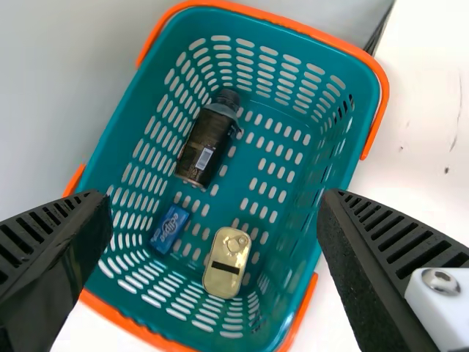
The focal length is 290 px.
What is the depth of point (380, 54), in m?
0.374
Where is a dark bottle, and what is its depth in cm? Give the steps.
Position in the image: (208, 146)
Opposite edges: (192, 182), (233, 90)
Apparent size = √((233 − 192)² + (182 − 90)²) = 101 px
Real size ≈ 16.4 cm
Distance = focal length × real size / apparent size = 290 × 16.4 / 101 = 47.1 cm
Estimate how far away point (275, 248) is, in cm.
43.0
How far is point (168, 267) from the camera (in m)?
0.454
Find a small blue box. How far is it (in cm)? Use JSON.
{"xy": [168, 228], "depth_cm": 46.5}
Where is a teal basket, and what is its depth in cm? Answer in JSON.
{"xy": [270, 20], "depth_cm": 33.8}
